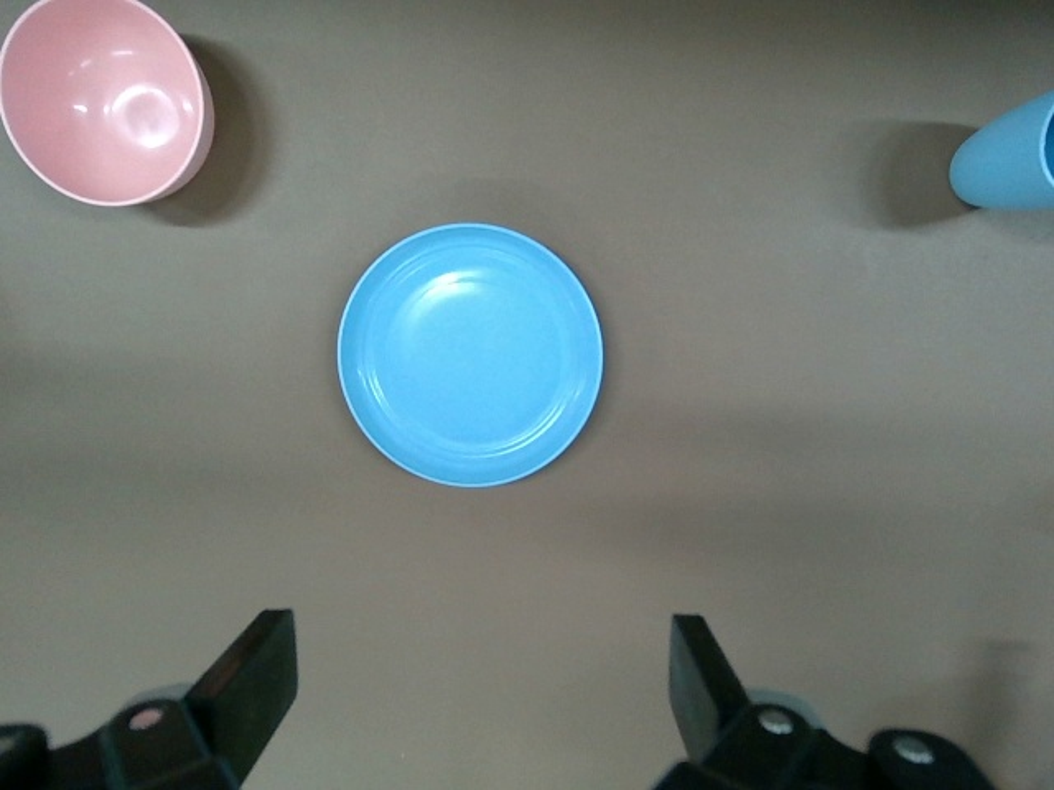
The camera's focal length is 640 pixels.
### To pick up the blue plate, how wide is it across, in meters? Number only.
0.199

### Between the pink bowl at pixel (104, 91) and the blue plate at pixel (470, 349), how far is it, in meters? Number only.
0.320

